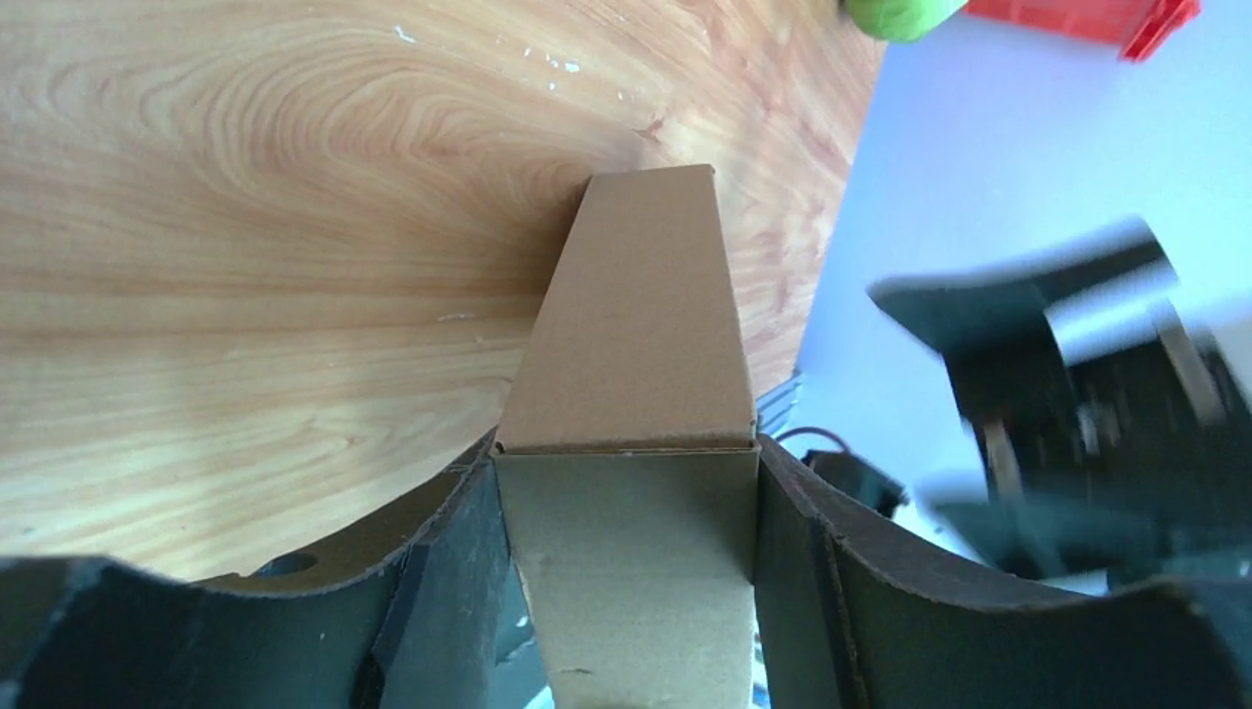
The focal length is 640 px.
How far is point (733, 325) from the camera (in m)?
0.15
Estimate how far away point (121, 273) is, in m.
0.13
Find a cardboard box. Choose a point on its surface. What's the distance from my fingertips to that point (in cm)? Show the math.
Where the fingertips would meet: at (631, 435), depth ≈ 14.9 cm
Cardboard box: at (628, 424), depth ≈ 11.9 cm
Forward = object depth - fingertip depth = 11.9 - 14.9 = -3.0 cm
Right of the fingertips ≈ 0.0 cm
Down from the fingertips ≈ -0.5 cm
Distance = √(forward² + right² + down²) = √((-3.0)² + 0.0² + (-0.5)²) = 3.0 cm
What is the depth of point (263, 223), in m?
0.15
